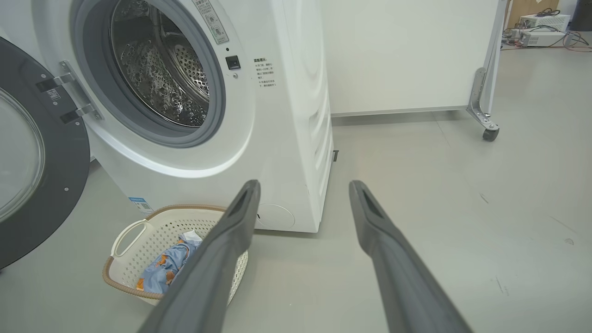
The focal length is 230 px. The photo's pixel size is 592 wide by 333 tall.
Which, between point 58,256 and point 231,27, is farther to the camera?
point 58,256

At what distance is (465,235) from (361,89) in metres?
0.693

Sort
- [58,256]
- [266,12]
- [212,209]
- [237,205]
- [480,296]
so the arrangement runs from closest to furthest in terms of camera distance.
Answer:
[237,205] < [266,12] < [480,296] < [212,209] < [58,256]

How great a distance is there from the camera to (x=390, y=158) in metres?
0.863

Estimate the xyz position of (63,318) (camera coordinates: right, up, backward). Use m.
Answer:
(-0.620, -0.370, -0.568)

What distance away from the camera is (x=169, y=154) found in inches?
22.21

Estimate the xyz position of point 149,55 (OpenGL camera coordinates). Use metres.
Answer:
(-0.424, 0.372, -0.652)

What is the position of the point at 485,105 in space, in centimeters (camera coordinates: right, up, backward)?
(79.6, 31.7, -90.9)

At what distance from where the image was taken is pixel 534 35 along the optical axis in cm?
164.5

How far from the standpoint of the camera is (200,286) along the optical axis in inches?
2.43

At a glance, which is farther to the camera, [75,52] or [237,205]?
[75,52]

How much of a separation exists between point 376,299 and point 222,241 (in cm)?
50.6

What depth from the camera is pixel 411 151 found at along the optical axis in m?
0.877

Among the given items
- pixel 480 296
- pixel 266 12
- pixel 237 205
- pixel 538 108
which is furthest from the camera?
pixel 538 108

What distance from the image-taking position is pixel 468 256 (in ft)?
1.681

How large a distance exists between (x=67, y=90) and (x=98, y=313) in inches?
21.91

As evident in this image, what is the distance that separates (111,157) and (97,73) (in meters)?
0.212

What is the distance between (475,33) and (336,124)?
62.8 centimetres

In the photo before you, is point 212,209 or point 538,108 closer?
point 212,209

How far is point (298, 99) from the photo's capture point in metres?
0.428

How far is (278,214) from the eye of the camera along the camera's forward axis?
589 millimetres

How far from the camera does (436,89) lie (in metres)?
0.912

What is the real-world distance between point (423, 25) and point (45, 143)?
3.733 ft
